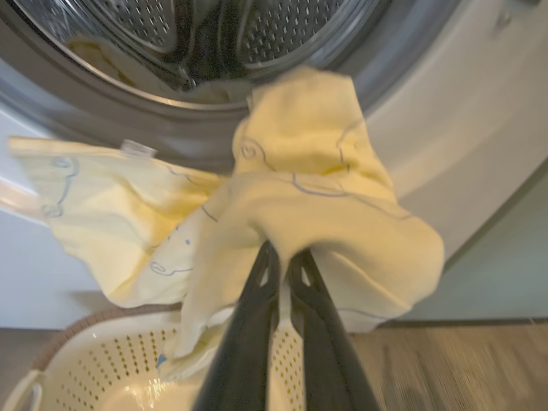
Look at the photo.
Question: What's the distance to the basket seen at (x=96, y=364) from the camera position?
Answer: 33.6 centimeters.

Question: Has the point at (x=521, y=36) got more than 9 centimeters of space between it and the camera? (yes/no)
Answer: Yes.

